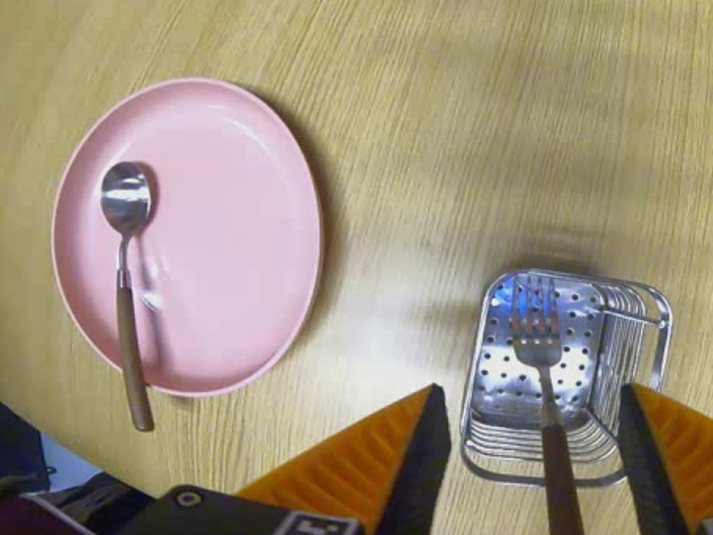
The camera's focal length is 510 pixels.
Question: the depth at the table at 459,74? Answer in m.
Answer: 0.281 metres

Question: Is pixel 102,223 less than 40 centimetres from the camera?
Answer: yes

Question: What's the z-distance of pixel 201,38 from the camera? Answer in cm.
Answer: 32.0 centimetres

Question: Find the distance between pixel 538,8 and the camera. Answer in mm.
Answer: 270 millimetres

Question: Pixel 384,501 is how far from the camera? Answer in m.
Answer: 0.098 metres

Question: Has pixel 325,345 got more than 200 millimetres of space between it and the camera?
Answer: yes

